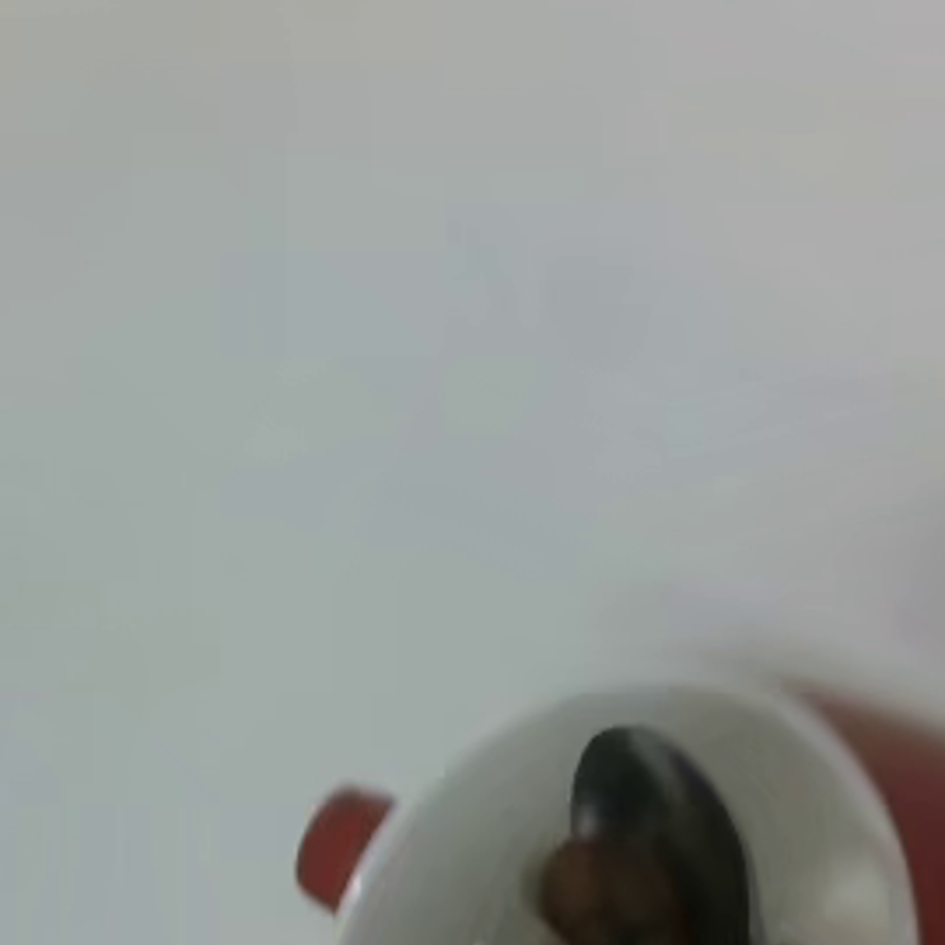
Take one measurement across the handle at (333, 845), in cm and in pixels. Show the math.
Actual size: about 2.2 cm
Edge pixels: (306, 894), (366, 787)
Apparent size = sqrt((366 - 306)^2 + (894 - 787)^2) = 123 px
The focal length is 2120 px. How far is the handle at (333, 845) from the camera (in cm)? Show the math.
Distance = focal length * actual size / apparent size = 2120 * 2.2 / 123 = 37.9 cm
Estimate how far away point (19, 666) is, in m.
0.465
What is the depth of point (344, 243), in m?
0.421
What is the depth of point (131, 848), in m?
0.421
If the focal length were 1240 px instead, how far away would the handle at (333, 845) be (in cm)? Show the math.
Distance = focal length * actual size / apparent size = 1240 * 2.2 / 123 = 22.2 cm
